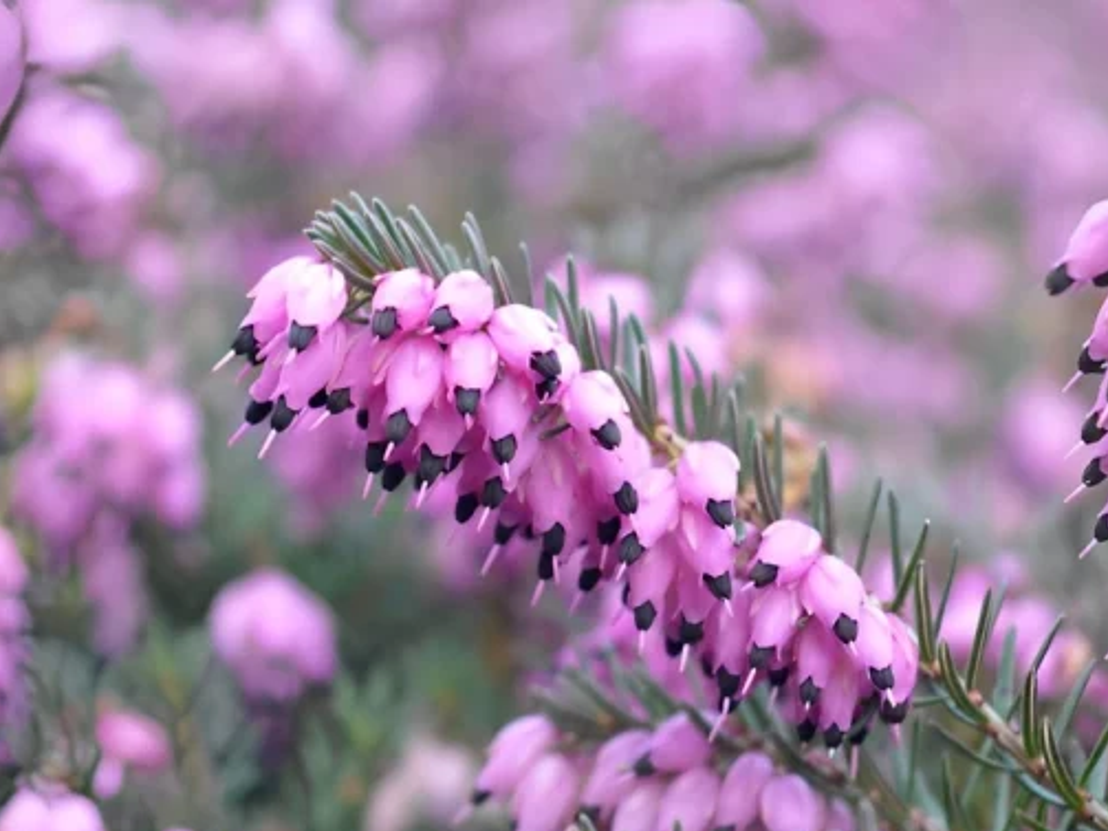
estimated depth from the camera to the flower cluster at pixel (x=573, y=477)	18.8 cm
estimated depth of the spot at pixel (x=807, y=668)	18.7 cm
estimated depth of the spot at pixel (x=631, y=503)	18.3 cm
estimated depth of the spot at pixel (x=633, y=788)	20.5 cm
